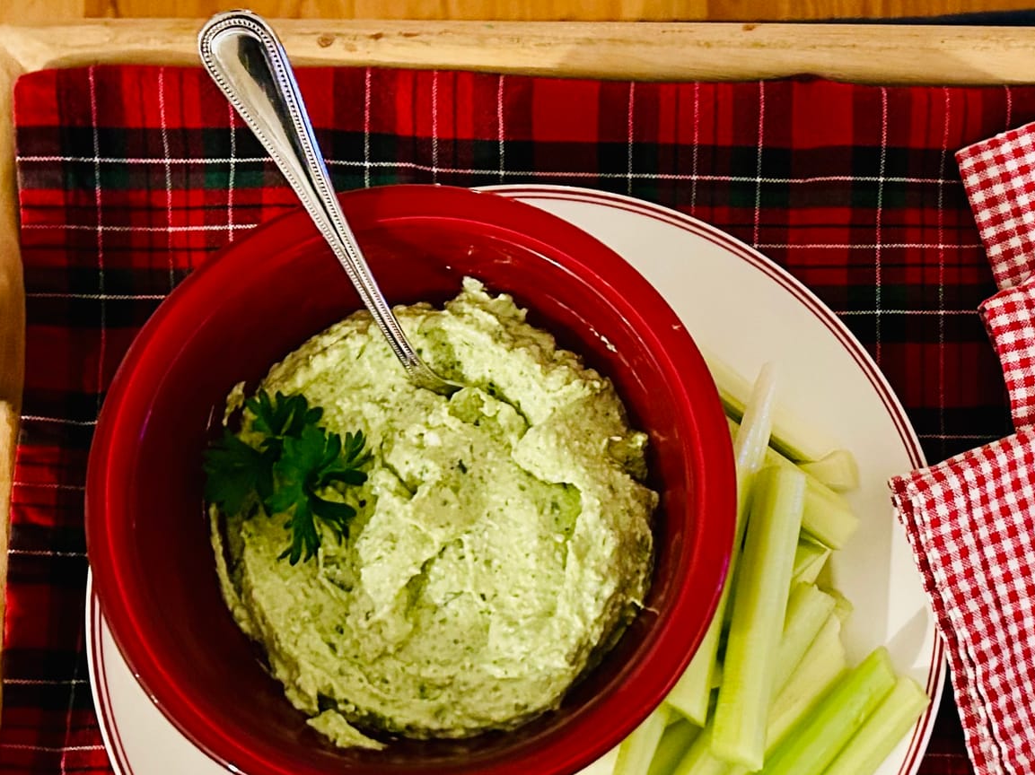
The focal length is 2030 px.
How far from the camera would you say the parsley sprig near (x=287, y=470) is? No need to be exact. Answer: 55 centimeters
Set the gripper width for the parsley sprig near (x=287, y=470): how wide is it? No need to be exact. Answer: 4 centimeters
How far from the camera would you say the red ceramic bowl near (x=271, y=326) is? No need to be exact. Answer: 57 centimeters
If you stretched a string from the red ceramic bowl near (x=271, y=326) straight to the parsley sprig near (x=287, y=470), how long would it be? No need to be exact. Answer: 5 centimeters
